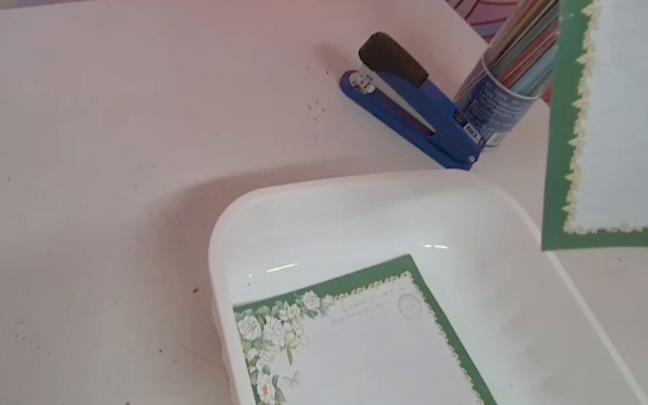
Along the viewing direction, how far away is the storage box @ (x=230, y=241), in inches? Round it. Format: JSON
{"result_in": 12}
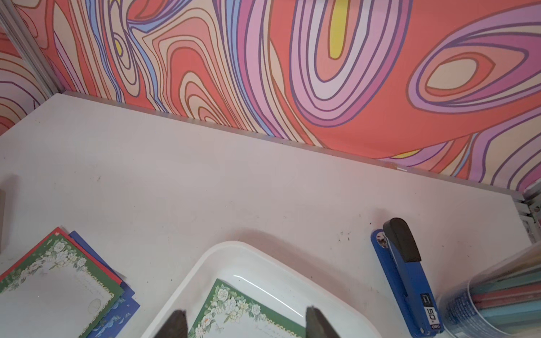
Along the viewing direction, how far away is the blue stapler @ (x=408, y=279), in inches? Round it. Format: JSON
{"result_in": 14}
